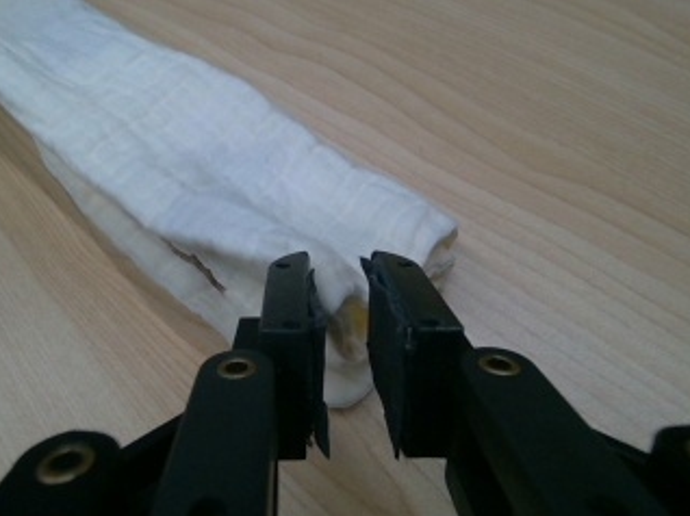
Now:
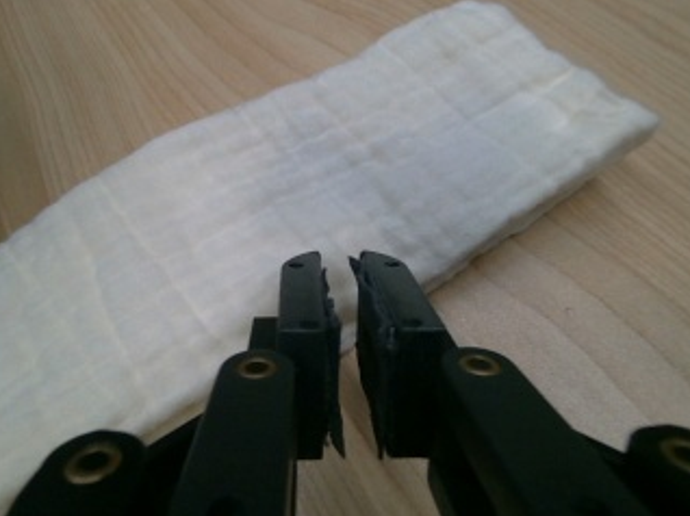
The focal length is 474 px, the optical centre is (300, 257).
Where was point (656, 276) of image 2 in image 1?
[365, 33]
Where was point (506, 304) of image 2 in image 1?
[289, 58]
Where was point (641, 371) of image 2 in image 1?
[358, 69]
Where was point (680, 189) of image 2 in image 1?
out of view
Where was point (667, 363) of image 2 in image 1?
[370, 64]
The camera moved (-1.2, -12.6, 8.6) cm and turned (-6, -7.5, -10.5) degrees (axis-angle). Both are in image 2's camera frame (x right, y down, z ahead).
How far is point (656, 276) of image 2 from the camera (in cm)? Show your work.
Match in image 1: (365, 33)
Lens distortion: small
Without the rotation = (365, 33) rotated by (6, 7.5, 10.5) degrees = (484, -17)
Parallax in y = -17 - 276 = -293 px
Pixels from centre = -17 - 257 = -274 px
Depth = (focal length * move down - pixels from centre * move ahead) / parallax = (474 * (-12.6) - (-274) * 8.6) / (-293) = (-5972.4 - (-2356.4)) / (-293) = -3616 / (-293) = 12.3 cm
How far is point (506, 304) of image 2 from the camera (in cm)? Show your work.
Match in image 1: (289, 58)
Lens distortion: small
Without the rotation = (289, 58) rotated by (6, 7.5, 10.5) degrees = (396, 2)
Parallax in y = 2 - 304 = -302 px
Pixels from centre = 2 - 257 = -255 px
Depth = (focal length * move down - pixels from centre * move ahead) / parallax = (474 * (-12.6) - (-255) * 8.6) / (-302) = (-5972.4 - (-2193)) / (-302) = -3779.4 / (-302) = 12.5 cm
